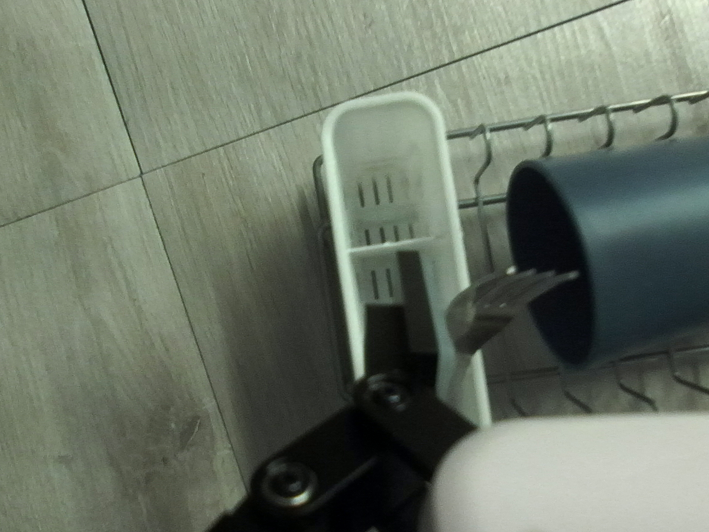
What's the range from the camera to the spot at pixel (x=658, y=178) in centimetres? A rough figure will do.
25
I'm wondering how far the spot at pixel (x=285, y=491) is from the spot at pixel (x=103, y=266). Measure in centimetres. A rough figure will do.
29
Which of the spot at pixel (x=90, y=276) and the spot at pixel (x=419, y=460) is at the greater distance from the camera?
spot at pixel (x=90, y=276)
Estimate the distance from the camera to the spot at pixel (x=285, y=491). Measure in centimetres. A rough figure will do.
9
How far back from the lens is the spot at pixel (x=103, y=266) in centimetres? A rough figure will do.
35
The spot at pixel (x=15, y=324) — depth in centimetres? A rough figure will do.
36
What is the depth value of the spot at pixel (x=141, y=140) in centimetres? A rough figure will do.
35
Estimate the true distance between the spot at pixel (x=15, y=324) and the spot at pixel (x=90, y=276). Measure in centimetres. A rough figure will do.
5
